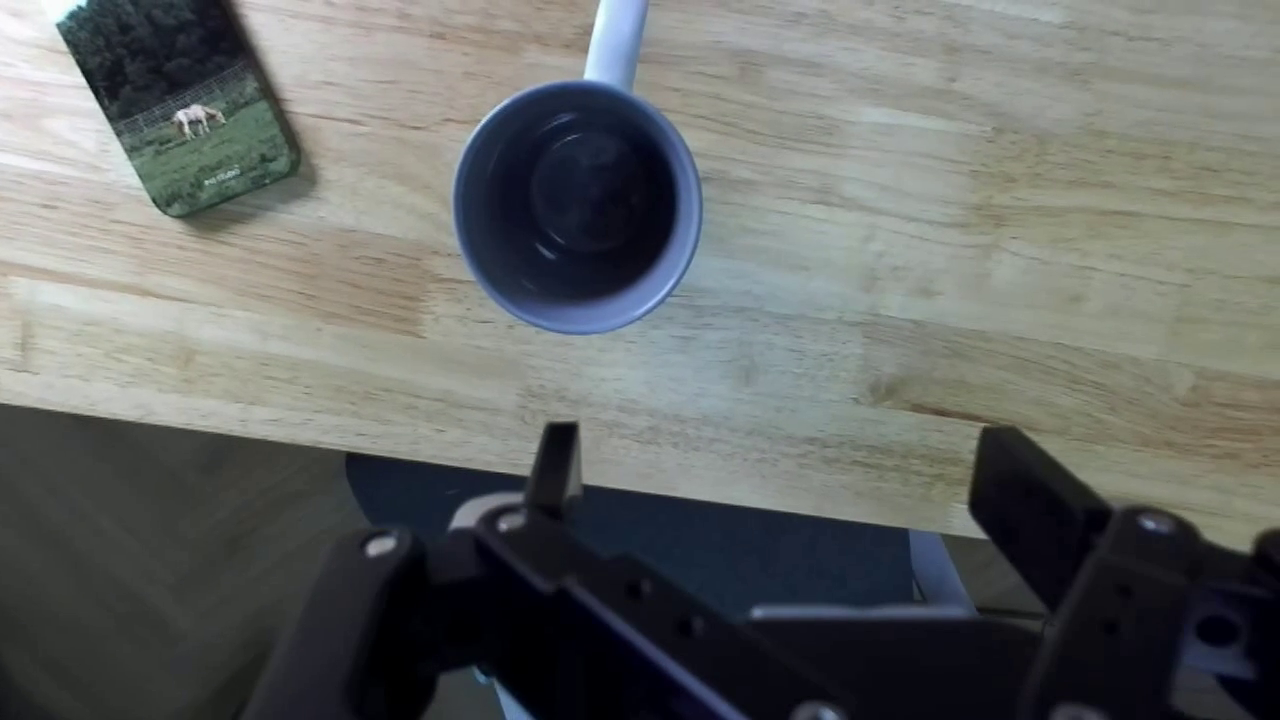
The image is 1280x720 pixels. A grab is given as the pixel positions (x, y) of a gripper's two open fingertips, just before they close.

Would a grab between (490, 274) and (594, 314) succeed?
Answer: No

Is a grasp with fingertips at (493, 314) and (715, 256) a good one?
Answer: Yes

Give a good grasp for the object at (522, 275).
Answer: [[501, 88], [707, 231]]

